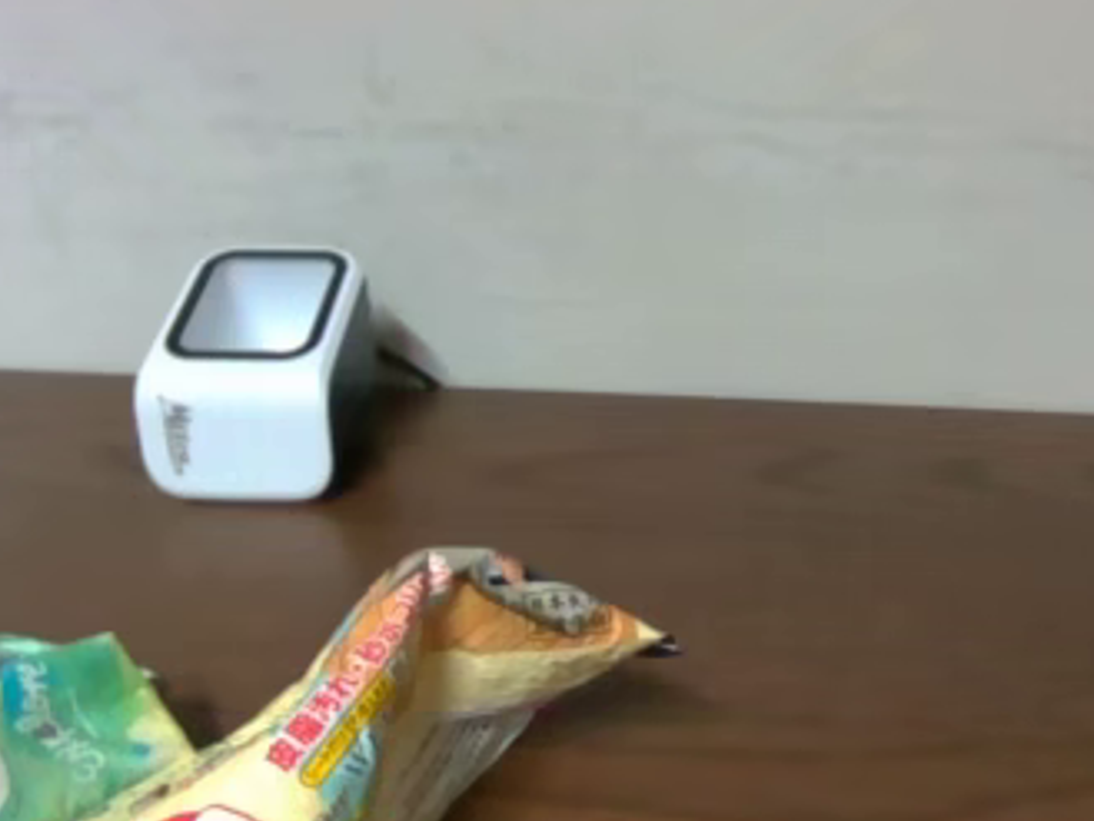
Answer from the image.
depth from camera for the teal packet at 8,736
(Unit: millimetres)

About 289 mm

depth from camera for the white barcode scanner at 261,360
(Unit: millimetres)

About 478 mm

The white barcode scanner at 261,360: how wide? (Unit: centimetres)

About 10.3 cm

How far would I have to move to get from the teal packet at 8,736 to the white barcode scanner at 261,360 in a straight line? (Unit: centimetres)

About 23.3 cm

